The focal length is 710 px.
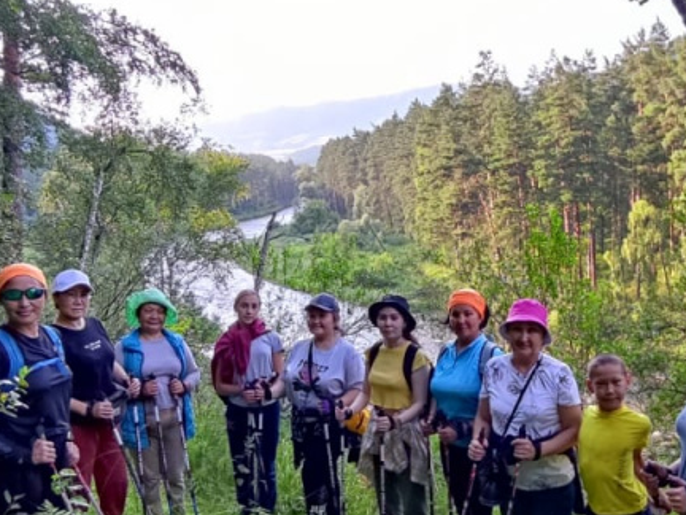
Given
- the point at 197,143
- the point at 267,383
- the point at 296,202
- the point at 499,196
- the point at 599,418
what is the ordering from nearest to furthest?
the point at 599,418 → the point at 267,383 → the point at 197,143 → the point at 499,196 → the point at 296,202

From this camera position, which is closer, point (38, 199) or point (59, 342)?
point (59, 342)

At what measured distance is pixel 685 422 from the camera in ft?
10.8

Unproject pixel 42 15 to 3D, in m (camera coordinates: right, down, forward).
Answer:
(-3.70, -3.05, 9.61)

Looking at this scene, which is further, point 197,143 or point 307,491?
point 197,143

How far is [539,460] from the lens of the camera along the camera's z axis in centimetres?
396

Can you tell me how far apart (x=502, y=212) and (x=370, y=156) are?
3150 centimetres

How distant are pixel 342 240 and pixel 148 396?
8881 mm

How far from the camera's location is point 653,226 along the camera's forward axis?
2349cm

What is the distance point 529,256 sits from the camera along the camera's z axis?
7882 mm

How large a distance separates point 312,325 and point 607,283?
5042 millimetres

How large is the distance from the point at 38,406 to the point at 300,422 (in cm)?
206

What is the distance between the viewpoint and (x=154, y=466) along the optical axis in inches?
224

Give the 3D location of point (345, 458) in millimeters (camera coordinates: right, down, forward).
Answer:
(60, 1722, 6166)

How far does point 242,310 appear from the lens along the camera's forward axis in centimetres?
581

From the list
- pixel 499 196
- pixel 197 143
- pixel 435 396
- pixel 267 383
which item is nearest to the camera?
pixel 435 396

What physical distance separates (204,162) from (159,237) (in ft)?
7.97

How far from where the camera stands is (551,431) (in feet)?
12.8

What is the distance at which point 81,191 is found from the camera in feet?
37.4

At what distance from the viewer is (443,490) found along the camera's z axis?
688 cm

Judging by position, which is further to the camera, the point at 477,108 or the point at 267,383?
the point at 477,108

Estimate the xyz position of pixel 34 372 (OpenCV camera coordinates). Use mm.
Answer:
(-1483, 568, 3753)

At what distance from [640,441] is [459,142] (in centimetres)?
3342
